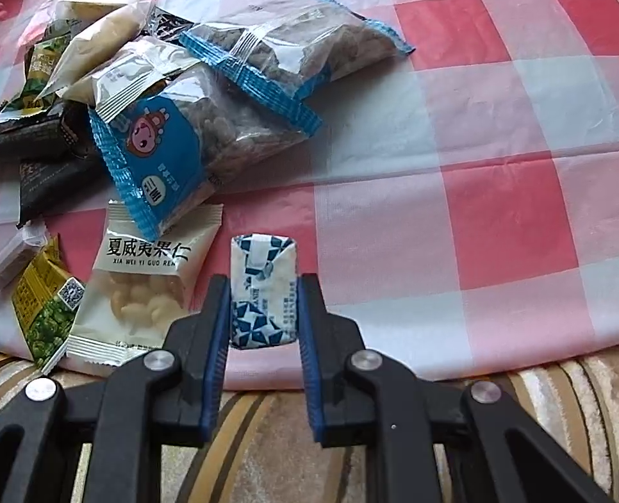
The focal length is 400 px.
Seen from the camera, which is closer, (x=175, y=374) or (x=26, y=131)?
(x=175, y=374)

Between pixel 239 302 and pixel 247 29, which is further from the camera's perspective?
pixel 247 29

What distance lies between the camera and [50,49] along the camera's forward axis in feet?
0.618

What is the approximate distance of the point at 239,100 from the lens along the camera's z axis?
161mm

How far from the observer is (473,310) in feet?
0.471

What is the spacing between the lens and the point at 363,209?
0.541ft

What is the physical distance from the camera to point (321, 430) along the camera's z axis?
7.2cm

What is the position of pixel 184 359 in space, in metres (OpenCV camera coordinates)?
(-0.027, 0.025, 0.083)

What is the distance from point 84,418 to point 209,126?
0.123 metres

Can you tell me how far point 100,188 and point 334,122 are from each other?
0.434ft

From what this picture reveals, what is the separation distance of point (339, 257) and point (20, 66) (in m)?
0.335

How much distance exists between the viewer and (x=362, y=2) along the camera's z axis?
0.652 ft

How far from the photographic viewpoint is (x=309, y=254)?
0.537 ft

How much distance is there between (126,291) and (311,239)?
0.273ft

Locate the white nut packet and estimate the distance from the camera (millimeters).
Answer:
(144, 280), 158 millimeters

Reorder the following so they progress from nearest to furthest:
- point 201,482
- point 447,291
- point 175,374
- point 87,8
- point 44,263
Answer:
point 175,374 → point 201,482 → point 447,291 → point 44,263 → point 87,8

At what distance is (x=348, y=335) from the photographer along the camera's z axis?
0.097 meters

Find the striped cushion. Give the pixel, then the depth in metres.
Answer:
(272, 491), 0.103 metres

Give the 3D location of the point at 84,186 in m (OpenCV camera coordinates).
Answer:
(-0.127, -0.033, 0.195)
